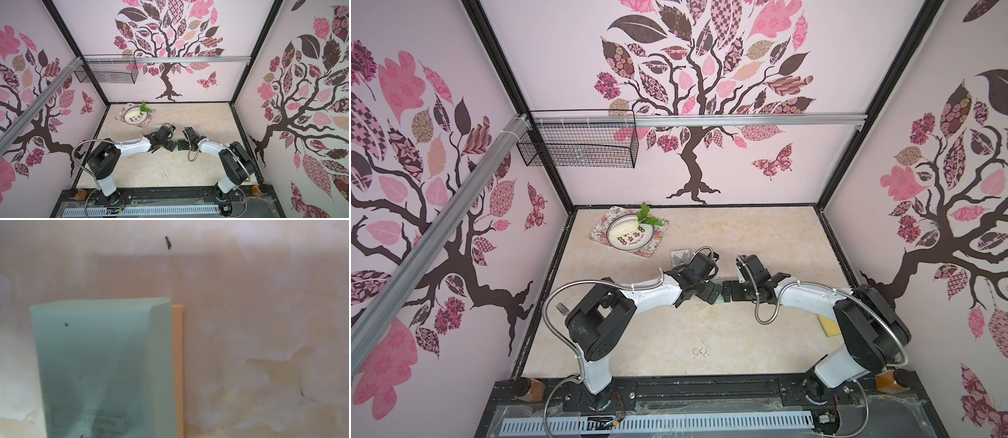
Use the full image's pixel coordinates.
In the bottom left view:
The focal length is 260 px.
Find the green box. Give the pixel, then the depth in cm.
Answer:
(98, 369), 9.7 cm

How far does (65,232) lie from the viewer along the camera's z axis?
0.148 metres

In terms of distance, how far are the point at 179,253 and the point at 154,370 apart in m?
0.055

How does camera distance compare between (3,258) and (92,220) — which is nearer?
(92,220)

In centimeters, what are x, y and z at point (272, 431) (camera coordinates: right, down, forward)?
(4.3, 4.2, 11.1)

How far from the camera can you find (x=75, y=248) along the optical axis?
14.6cm

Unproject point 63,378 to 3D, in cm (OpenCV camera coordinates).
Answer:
(-3.8, 1.6, 10.4)

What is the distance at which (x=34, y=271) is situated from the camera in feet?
0.520

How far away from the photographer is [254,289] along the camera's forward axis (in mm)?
109

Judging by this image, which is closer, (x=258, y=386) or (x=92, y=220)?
(x=258, y=386)

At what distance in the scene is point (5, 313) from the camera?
169 millimetres

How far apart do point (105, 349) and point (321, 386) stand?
0.085m

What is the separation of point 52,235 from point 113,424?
10.4 centimetres

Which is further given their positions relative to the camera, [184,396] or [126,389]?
[184,396]

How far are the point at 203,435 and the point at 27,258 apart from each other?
13.0 centimetres

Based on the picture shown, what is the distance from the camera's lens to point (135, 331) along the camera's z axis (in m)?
0.091

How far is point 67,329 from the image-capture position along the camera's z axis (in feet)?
0.324

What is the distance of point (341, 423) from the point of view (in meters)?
0.099
